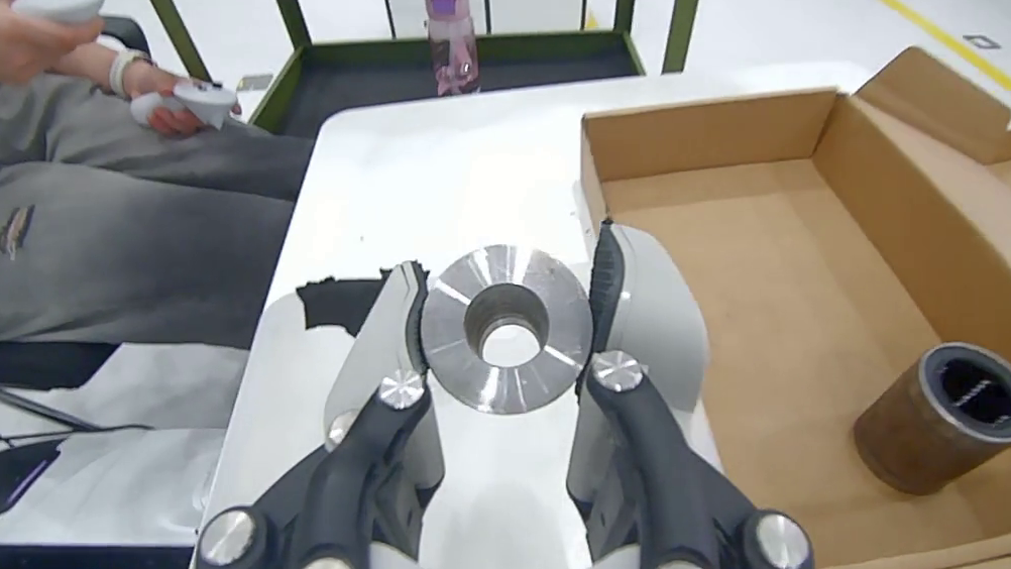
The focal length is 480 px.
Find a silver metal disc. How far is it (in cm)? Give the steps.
Pixel: (464, 305)
Edge pixels: (421, 329), (591, 329)
Apparent span = 591 - 421 = 170 px
True span ~ 3.7 cm
Depth = focal length * true span / apparent span = 480 * 3.7 / 170 = 10.4 cm
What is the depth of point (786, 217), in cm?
37.4
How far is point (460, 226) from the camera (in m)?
0.406
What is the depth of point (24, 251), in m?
0.474
